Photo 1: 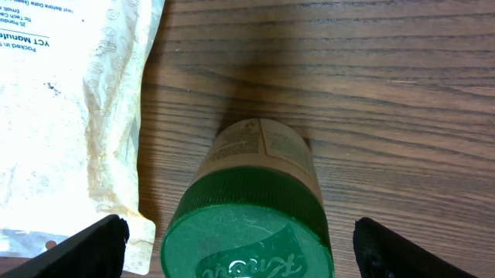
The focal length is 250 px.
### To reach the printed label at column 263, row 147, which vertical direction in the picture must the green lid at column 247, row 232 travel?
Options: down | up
up

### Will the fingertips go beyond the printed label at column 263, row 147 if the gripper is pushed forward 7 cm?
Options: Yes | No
Yes

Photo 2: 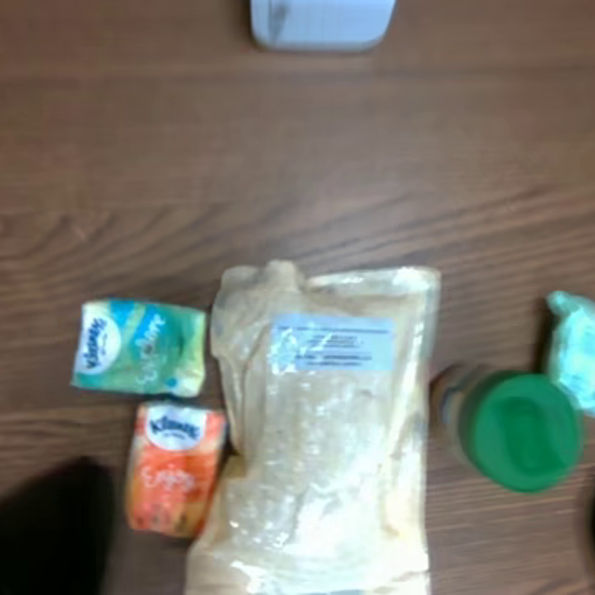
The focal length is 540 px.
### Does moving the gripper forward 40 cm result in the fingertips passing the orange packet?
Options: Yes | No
Yes

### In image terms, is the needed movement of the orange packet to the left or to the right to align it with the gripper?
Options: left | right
right

